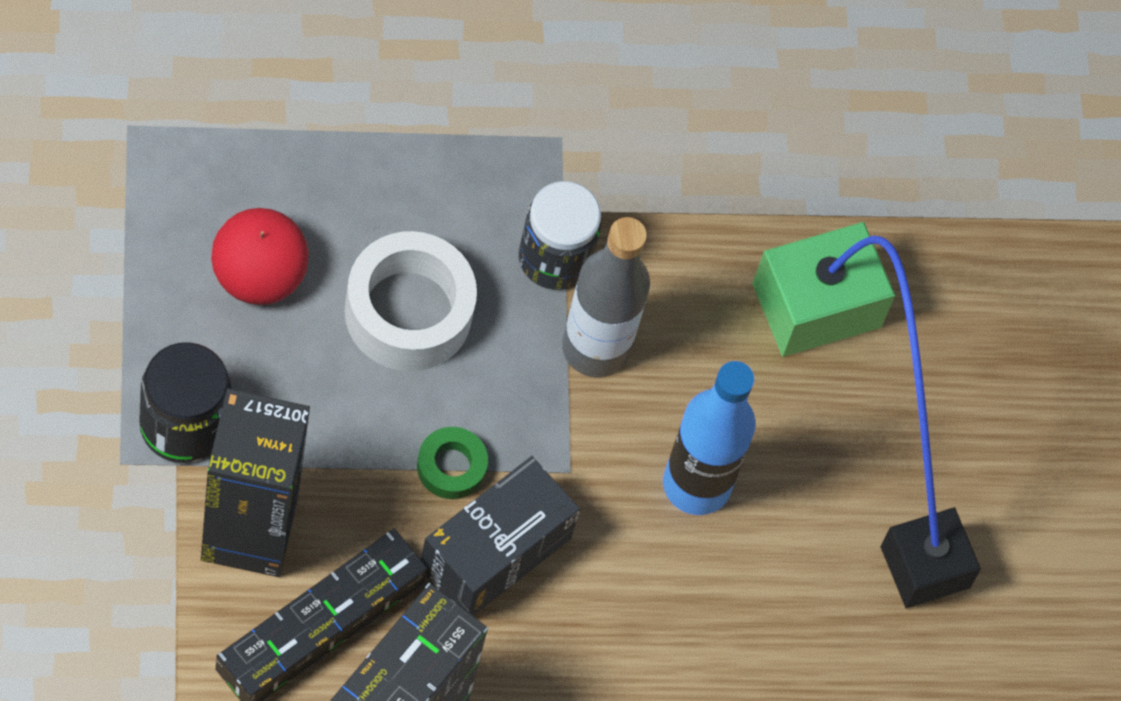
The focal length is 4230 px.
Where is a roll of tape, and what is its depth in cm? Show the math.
Pixel: (423, 262)
Edge pixels: (400, 370), (420, 232)
Size in pixels = √((420 - 400)² + (370 - 232)²) = 139 px
Physical size ≈ 12.0 cm
Depth = focal length × physical size / size in pixels = 4230 × 12.0 / 139 = 365.2 cm
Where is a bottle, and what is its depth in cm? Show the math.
Pixel: (608, 303)
Edge pixels: (576, 287), (643, 307)
Size in pixels = √((643 - 576)² + (307 - 287)²) = 70 px
Physical size ≈ 5.9 cm
Depth = focal length × physical size / size in pixels = 4230 × 5.9 / 70 = 356.5 cm
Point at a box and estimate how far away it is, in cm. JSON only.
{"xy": [499, 536], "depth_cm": 351.9}
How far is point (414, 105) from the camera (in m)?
4.67
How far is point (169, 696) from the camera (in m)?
4.37
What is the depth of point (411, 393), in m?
3.64
